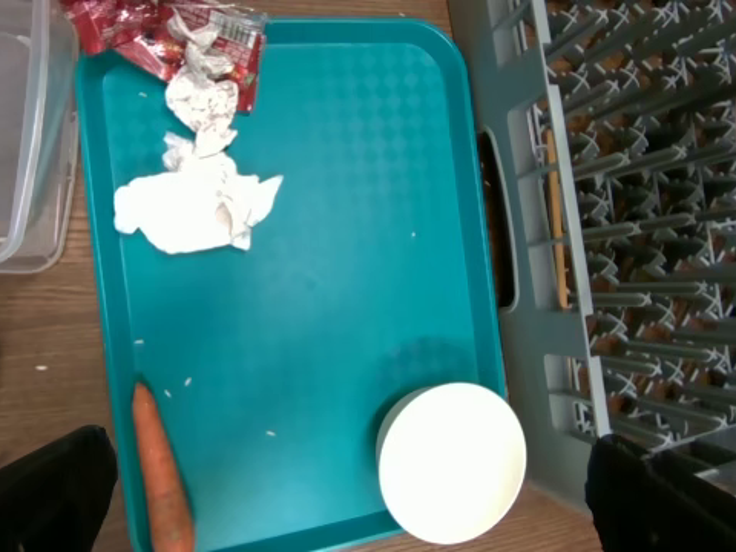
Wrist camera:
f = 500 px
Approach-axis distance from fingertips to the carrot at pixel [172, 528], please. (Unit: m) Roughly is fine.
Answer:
approximately 0.16m
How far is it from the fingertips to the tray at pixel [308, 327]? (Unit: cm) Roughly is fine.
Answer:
approximately 30cm
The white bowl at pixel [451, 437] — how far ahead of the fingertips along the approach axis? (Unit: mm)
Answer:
approximately 210mm
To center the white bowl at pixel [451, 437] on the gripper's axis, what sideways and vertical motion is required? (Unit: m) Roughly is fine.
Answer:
right: 0.07m, down: 0.20m
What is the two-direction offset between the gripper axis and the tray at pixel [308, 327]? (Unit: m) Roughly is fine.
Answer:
left: 0.03m, down: 0.14m
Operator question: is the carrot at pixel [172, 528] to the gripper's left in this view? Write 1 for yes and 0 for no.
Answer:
1
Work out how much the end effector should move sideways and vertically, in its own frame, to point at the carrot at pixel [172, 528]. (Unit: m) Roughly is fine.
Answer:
left: 0.12m, down: 0.23m
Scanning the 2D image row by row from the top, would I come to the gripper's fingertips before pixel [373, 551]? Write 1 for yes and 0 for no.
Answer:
1
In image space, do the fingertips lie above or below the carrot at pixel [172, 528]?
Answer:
above
